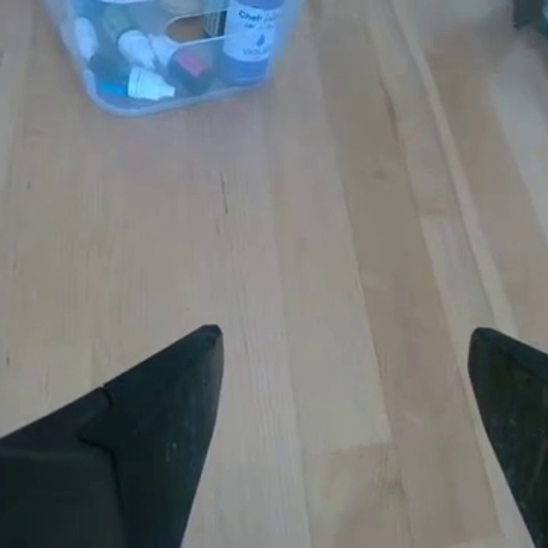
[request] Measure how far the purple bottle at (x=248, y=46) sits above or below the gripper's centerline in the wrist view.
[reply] 8.0 cm up
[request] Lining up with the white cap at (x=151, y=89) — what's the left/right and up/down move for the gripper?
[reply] 9.7 cm to the left and 5.7 cm up
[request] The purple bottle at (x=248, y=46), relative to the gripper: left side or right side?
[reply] left
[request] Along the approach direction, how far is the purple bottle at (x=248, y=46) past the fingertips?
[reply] 22.0 cm
